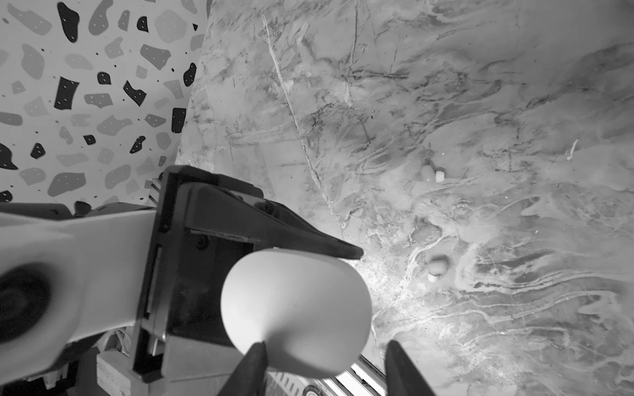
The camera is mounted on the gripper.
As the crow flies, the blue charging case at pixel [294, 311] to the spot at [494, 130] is 28.2 cm.
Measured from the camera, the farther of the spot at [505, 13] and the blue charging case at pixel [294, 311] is the spot at [505, 13].
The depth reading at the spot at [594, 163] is 22.5 cm.
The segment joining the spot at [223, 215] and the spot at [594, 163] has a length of 31.3 cm.
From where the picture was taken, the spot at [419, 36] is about 31.2 cm away.
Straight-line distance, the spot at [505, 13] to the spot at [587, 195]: 18.7 cm.
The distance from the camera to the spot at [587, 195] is 22.7 cm.
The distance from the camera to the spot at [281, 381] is 41.5 cm.
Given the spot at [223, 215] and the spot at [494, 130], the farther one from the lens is the spot at [494, 130].
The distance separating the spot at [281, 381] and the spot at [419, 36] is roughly 50.6 cm.
